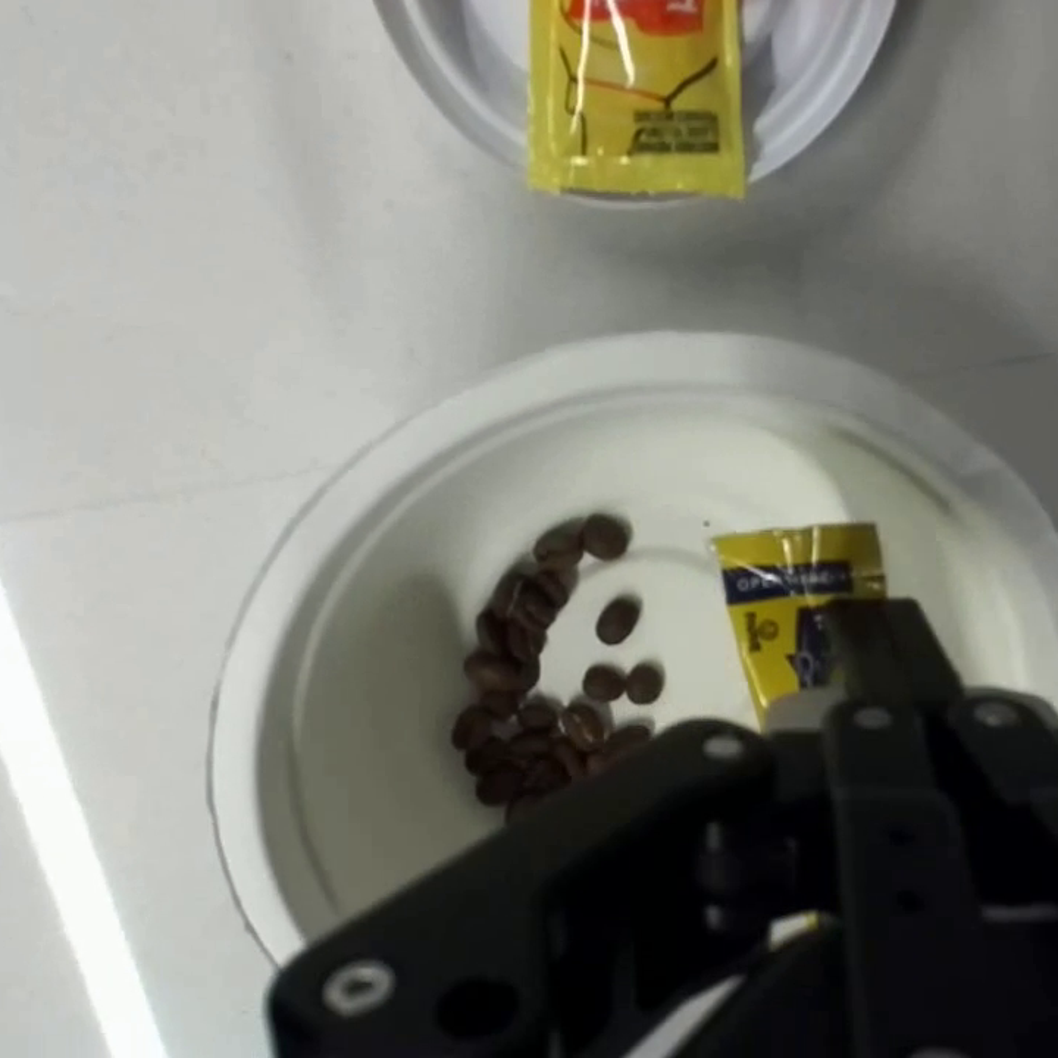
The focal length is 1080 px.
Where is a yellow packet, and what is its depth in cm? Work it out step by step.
Pixel: (635, 71)
Endpoints: (529, 99), (739, 99)
Apparent size = 739 - 529 = 210 px
Real size ≈ 3.5 cm
Distance = focal length × real size / apparent size = 1080 × 3.5 / 210 = 18.0 cm
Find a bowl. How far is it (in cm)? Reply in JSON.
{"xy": [707, 435], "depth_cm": 20.7}
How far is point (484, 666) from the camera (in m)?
0.219
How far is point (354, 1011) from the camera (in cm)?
8.4
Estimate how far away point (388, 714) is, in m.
0.212
